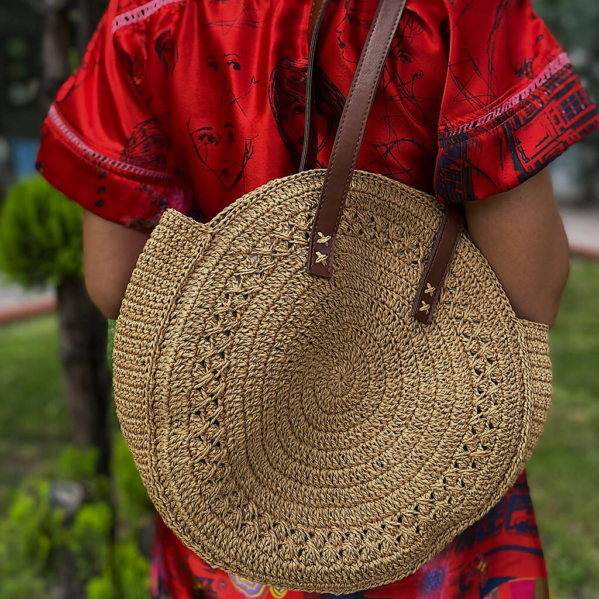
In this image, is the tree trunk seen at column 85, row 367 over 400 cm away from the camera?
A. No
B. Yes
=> A.
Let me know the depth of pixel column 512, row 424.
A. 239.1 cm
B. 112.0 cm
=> B.
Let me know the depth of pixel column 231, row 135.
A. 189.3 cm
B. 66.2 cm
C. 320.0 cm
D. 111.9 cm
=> D.
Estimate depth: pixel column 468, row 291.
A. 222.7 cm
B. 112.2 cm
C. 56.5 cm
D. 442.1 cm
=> B.
